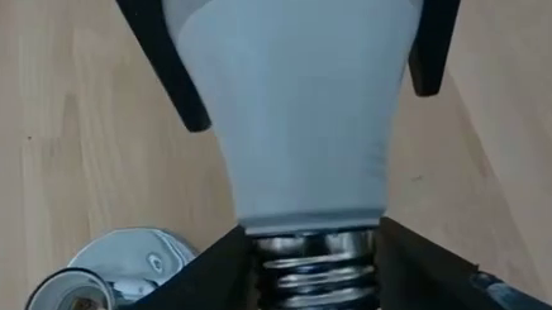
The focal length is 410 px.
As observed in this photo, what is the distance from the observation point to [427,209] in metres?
0.250

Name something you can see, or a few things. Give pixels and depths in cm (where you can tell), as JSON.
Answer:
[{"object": "white pear-shaped lightbulb", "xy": [296, 124], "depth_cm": 8.4}, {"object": "shiny silver round socket disc", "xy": [113, 276]}]

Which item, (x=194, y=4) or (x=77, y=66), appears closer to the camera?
(x=194, y=4)

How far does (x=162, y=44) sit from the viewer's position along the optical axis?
103mm

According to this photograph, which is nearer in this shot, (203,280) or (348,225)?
(203,280)

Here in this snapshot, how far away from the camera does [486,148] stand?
0.853 ft

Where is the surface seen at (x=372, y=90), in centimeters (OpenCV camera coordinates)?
(2.1, -1.4, 8.7)

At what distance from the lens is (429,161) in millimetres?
261

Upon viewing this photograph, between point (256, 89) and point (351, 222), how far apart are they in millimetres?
35

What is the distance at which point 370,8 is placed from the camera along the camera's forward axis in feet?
0.270

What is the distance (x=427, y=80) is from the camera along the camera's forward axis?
0.377ft

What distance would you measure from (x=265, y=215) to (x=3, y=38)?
337mm

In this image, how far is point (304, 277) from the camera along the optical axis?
3.49 inches

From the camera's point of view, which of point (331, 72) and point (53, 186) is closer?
point (331, 72)

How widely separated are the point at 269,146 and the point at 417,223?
0.189 m

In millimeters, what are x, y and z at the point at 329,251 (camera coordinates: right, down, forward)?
(12, 21, 89)

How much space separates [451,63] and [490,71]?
2.6 cm

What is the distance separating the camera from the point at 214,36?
8.3cm
